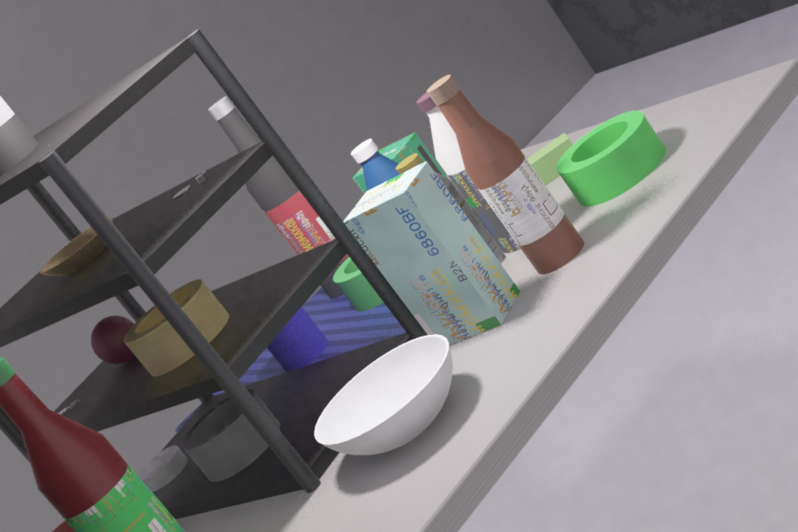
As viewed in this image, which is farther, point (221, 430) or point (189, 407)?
point (189, 407)

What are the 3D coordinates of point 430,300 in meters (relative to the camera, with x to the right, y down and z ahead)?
(0.033, 0.036, 1.522)

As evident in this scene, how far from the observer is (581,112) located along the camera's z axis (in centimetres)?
511.5

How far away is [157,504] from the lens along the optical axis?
4.465 ft

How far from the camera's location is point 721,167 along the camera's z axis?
152.0 cm

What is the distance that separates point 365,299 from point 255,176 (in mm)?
231

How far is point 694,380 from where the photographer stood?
9.784ft

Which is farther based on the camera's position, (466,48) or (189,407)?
(466,48)

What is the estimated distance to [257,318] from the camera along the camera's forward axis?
1.506m

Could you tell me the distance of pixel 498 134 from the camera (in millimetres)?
1507

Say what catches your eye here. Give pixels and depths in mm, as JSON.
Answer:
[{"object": "ball", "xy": [111, 339], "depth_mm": 1675}]

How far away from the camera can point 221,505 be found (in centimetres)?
156.0

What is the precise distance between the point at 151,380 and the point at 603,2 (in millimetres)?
3874

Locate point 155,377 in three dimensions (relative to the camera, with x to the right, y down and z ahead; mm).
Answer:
(-262, 120, 1564)

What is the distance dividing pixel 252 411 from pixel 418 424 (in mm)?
168

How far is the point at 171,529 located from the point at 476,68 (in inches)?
153.48

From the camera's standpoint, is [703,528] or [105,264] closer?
[105,264]

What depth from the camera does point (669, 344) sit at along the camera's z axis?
3.187m
